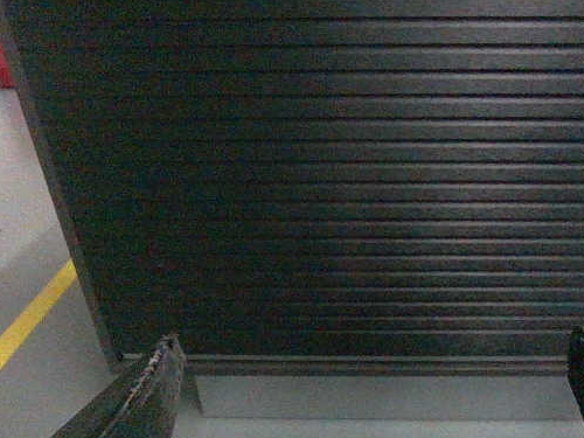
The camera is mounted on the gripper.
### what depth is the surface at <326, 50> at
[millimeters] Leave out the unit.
451

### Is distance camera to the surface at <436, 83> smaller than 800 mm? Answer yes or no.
yes

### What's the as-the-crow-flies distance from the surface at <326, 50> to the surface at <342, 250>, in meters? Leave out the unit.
0.22

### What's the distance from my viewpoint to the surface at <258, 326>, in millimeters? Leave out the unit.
617

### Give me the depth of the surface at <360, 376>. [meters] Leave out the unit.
0.65

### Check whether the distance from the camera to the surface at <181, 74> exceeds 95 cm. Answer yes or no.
no

